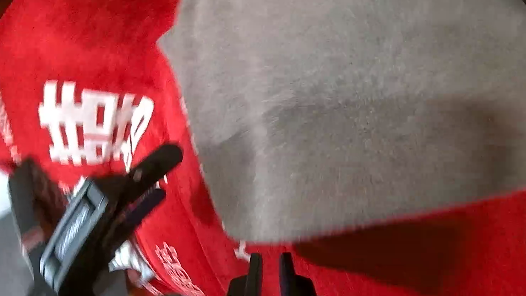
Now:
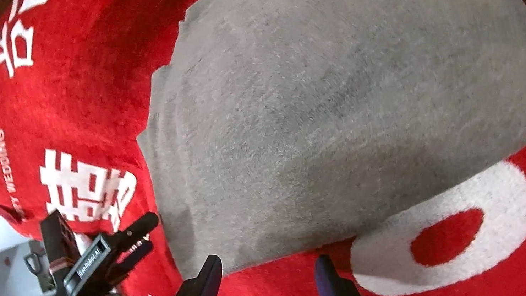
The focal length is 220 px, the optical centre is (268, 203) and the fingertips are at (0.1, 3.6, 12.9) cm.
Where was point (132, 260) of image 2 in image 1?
[139, 214]
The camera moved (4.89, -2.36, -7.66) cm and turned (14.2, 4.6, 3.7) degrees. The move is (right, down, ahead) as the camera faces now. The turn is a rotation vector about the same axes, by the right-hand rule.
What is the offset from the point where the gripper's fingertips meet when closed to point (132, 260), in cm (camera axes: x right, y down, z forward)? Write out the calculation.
Match in image 1: (139, 214)
Lens distortion: too large to triangulate
Depth by eye ≈ 23.6 cm
Right of the camera ≈ -17.5 cm
Down from the camera ≈ 7.3 cm
From the fingertips = (right, down, depth) - fingertips = (-17.5, 7.3, 23.6) - (0.1, 3.6, 12.9) = (-17.6, 3.7, 10.7) cm
Between the fingers? no
